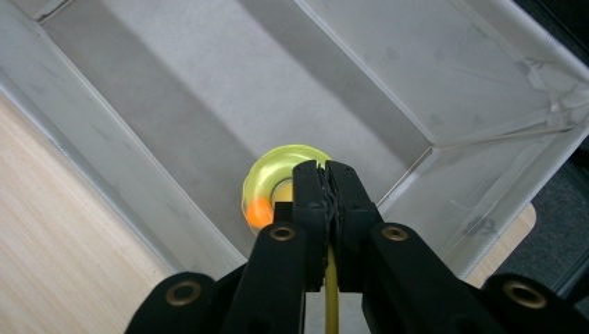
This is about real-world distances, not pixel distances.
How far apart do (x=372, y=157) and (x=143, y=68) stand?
11.91 inches

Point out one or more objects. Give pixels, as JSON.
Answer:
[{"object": "thin yellow string", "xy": [332, 285]}, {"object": "translucent yellow-green ring toy", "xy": [281, 184]}]

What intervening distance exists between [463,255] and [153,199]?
22.6 cm

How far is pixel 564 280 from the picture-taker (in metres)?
1.02

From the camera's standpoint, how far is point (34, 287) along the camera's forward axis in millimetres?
339

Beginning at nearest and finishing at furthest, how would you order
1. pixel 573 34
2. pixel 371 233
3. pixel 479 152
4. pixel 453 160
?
pixel 371 233 < pixel 479 152 < pixel 453 160 < pixel 573 34

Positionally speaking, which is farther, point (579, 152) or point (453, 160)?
point (579, 152)

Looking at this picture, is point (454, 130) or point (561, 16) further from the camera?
point (561, 16)

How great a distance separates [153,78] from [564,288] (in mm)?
1371

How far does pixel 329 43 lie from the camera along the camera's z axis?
1.267 feet

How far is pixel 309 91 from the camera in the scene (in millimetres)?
379

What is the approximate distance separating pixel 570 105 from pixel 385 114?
18.9 centimetres

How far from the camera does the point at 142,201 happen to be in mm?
214

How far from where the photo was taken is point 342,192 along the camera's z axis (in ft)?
0.29

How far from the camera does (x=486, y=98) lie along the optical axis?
270 millimetres

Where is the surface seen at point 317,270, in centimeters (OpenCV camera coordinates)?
(0.7, 2.9, 8.5)

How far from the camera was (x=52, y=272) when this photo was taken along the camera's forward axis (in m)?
0.34

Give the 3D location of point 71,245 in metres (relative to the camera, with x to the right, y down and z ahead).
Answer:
(-0.257, 0.091, 0.346)
